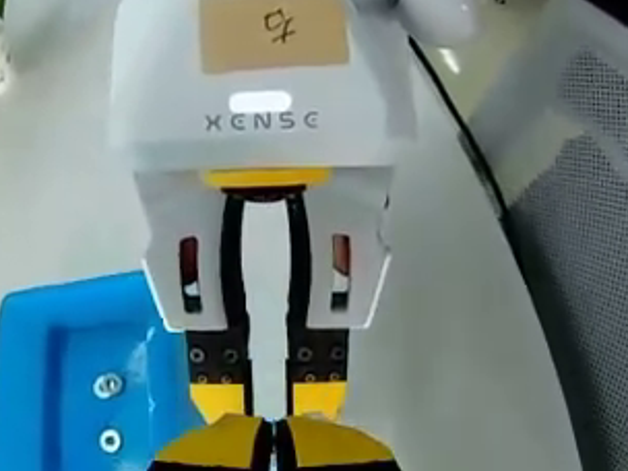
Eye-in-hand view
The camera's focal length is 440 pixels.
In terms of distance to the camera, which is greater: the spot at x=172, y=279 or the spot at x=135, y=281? the spot at x=135, y=281
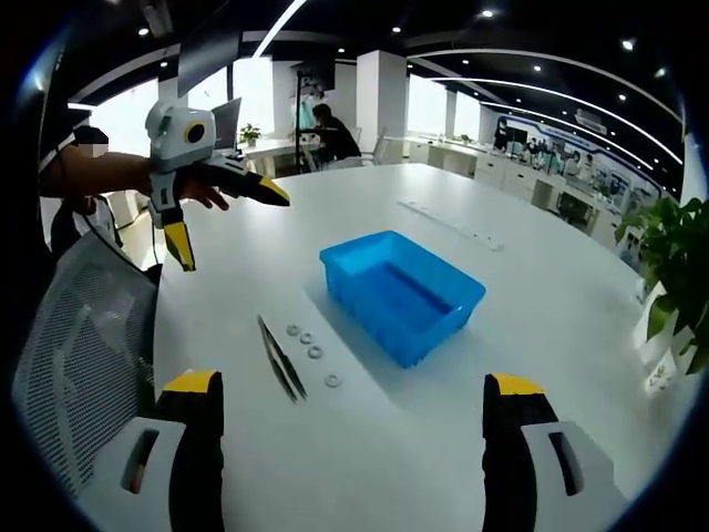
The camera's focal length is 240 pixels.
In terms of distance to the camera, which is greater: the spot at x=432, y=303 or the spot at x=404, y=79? the spot at x=404, y=79
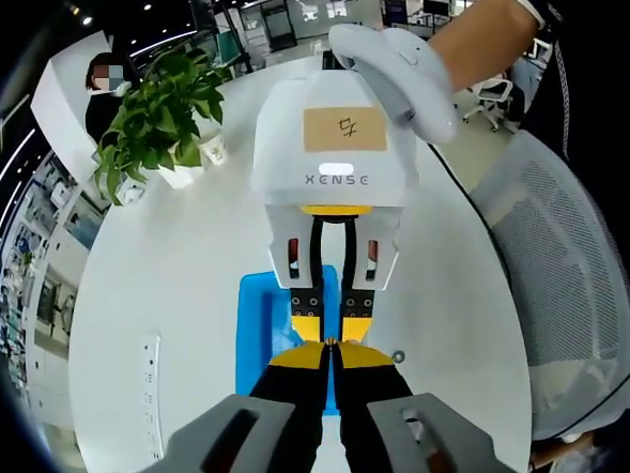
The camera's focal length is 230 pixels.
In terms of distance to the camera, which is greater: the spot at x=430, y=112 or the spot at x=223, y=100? the spot at x=223, y=100
